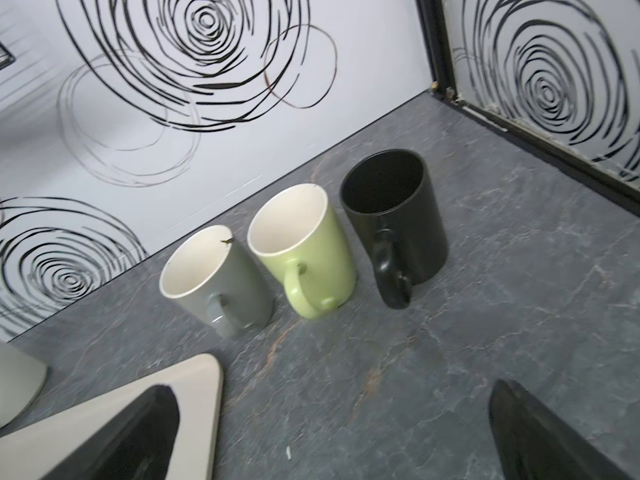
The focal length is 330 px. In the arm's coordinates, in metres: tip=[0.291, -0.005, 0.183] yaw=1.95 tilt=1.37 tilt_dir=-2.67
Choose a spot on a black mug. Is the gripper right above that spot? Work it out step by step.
Black mug: at (406, 261)
Where the gripper would land: below the image
Error right in the image: about 0.012 m
Error up in the image: about 0.157 m
Image right, in the arm's axes = (cos(yaw), sin(yaw)) = (cos(1.95), sin(1.95)) = (-0.370, 0.929)
Image up, in the arm's axes = (-sin(yaw), cos(yaw)) = (-0.929, -0.370)
Move = error right * image right + error up * image up = 0.012 * (-0.370, 0.929) + 0.157 * (-0.929, -0.370) = (-0.150, -0.047) m
Target = tip + move = (0.291, -0.005) + (-0.150, -0.047) = (0.141, -0.052) m
Length of the move = sqrt((-0.150)^2 + (-0.047)^2) = 0.157 m
Lined up (within 0.02 m)? 0.157 >= 0.02, so no
